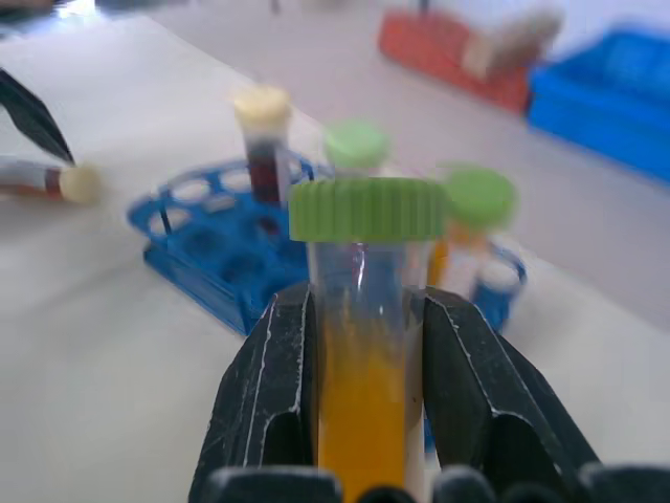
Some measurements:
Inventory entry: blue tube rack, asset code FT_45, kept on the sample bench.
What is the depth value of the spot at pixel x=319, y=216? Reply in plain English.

Its depth is about 0.078 metres.

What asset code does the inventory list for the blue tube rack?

The asset code listed for the blue tube rack is FT_45.

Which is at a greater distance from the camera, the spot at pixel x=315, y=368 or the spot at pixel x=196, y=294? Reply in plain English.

The spot at pixel x=196, y=294.

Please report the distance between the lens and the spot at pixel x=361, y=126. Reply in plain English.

About 0.224 metres from the camera.

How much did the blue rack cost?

Can't tell from the photo

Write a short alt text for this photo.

A black gripper holds a green-capped tube of orange-yellow contents in front of a blue rack on a pale table.

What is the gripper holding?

A clear tube with a green cap

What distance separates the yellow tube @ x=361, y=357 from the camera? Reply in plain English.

Depth: 0.080 metres.

